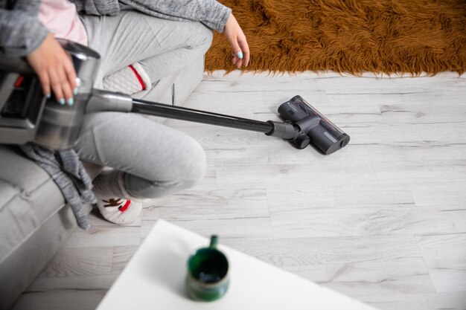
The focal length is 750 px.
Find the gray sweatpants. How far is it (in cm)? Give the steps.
Position in the image: (138, 133)
Opposite edges: (141, 14), (147, 197)
Size in pixels = √((147 - 141)² + (197 - 14)²) = 183 px
Actual size ≈ 56.0 cm
Depth = focal length · actual size / size in pixels = 750 · 56.0 / 183 = 229.5 cm
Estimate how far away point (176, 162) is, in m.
2.237
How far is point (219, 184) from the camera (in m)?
2.809
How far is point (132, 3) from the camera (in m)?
2.519
